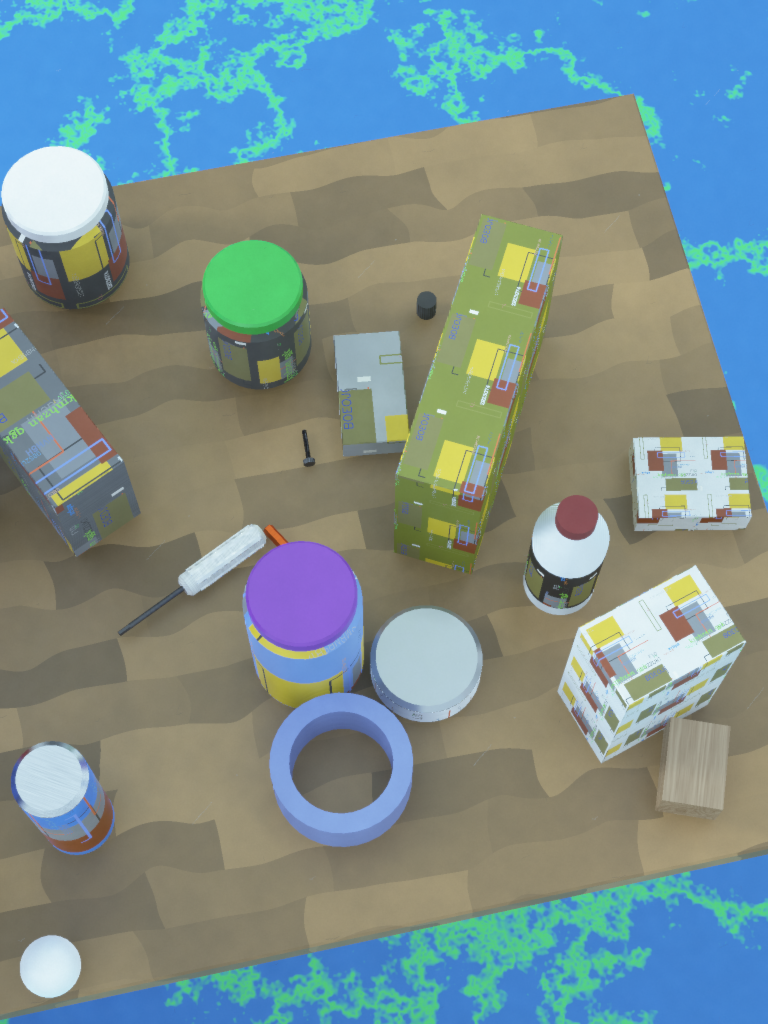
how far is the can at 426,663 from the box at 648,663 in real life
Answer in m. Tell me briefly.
Roughly 0.19 metres in a straight line.

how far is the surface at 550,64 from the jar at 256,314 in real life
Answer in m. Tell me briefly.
Roughly 1.24 metres in a straight line.

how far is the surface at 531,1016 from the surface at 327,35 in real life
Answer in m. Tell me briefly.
Roughly 1.36 metres in a straight line.

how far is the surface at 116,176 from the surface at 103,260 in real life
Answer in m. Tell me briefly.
Roughly 1.00 metres in a straight line.

